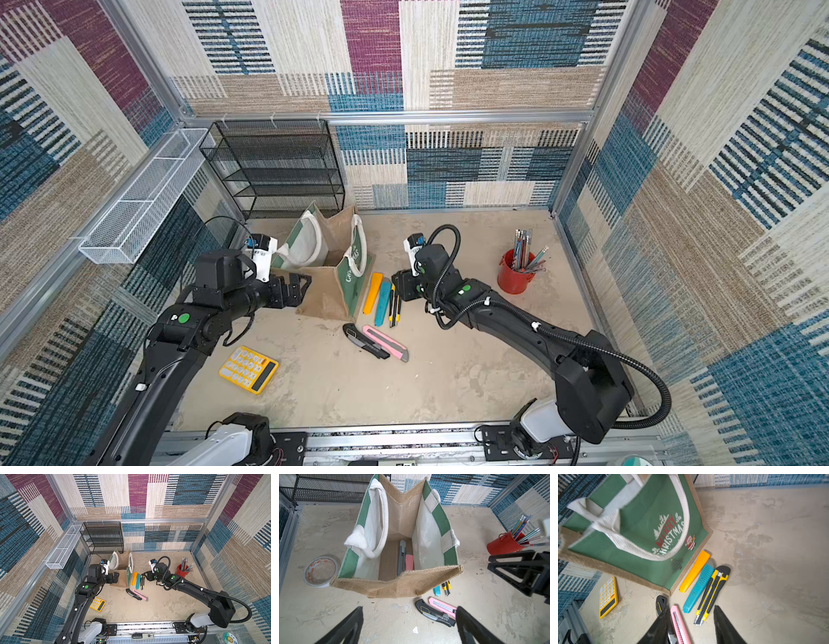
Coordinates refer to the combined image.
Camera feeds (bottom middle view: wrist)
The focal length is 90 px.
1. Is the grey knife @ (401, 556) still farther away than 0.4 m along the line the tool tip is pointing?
No.
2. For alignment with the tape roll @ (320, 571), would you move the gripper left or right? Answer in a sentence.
To line up with the tape roll @ (320, 571), the gripper must shift left.
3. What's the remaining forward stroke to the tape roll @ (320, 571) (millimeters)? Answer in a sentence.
In the gripper's forward direction, the gap from the tips to the tape roll @ (320, 571) measures 198 mm.
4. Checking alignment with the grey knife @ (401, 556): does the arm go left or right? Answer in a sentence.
To line up with the grey knife @ (401, 556), the gripper must shift left.
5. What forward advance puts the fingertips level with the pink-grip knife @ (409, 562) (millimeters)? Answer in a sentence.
Looking down the gripper's axis, the fingertips are behind the pink-grip knife @ (409, 562) by 264 mm.
